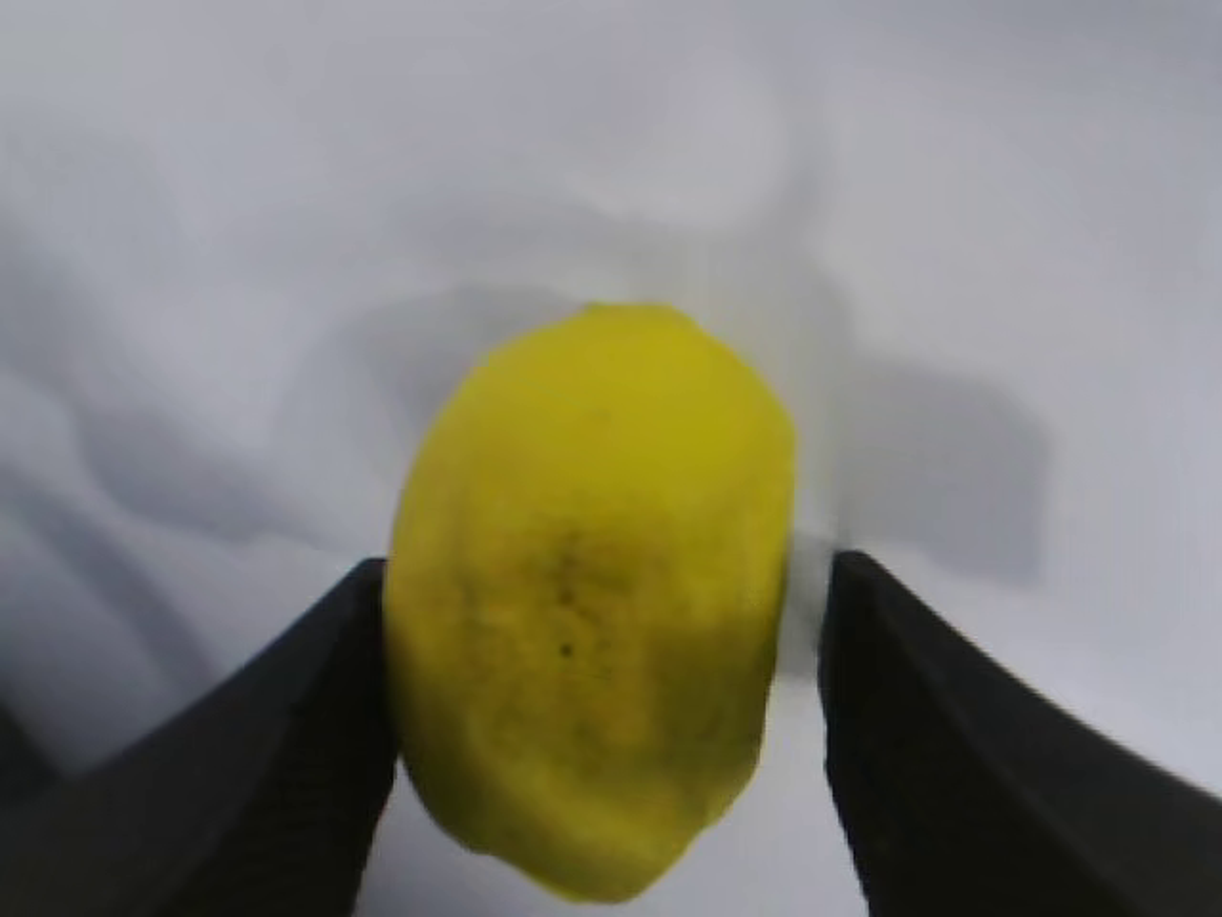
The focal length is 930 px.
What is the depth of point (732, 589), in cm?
9.0
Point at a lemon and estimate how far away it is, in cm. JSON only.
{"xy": [594, 591], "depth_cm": 8.7}
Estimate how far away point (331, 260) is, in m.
0.13
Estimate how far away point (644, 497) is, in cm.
8.7
